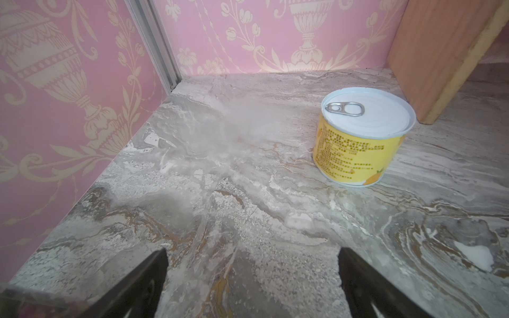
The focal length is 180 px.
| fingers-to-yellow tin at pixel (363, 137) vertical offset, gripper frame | 3.6 cm up |
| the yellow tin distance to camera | 14.3 cm |
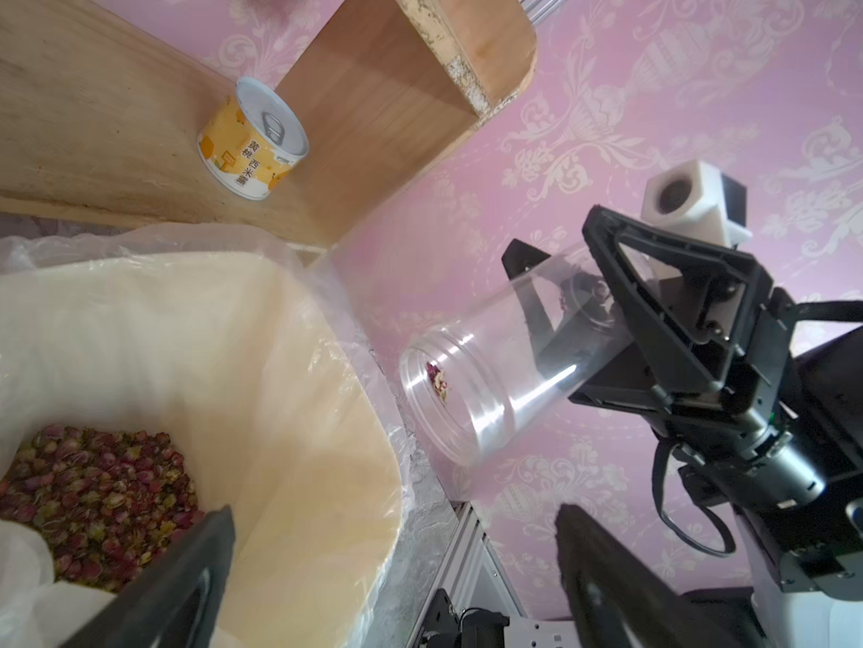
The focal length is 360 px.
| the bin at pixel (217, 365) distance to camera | 30.1 cm |
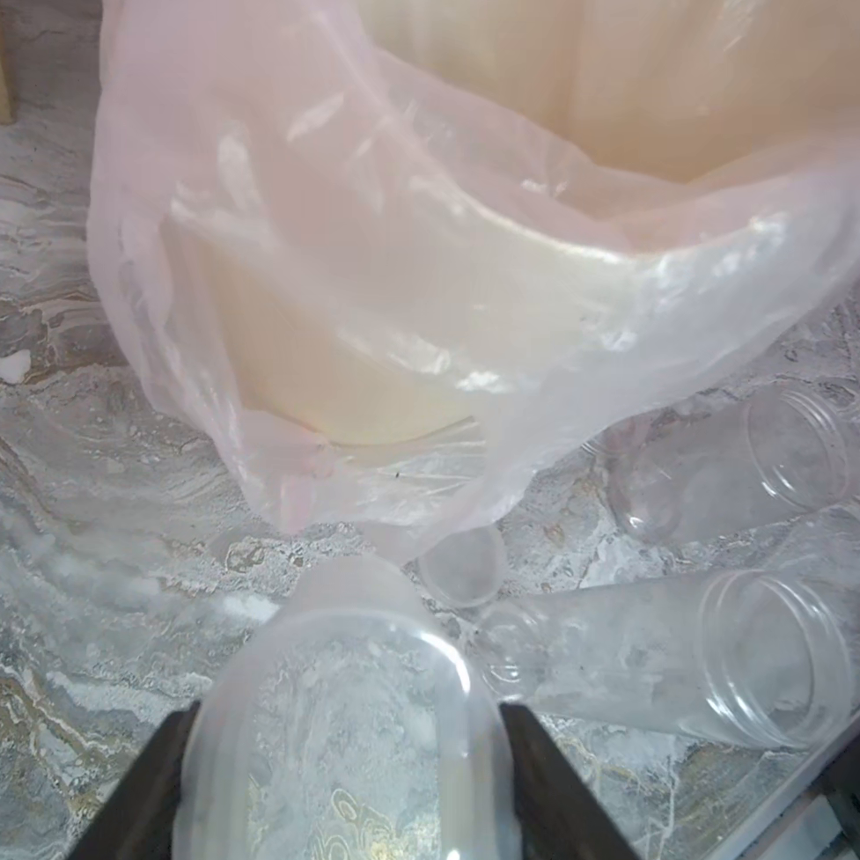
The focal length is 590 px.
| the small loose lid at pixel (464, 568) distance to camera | 36.1 cm |
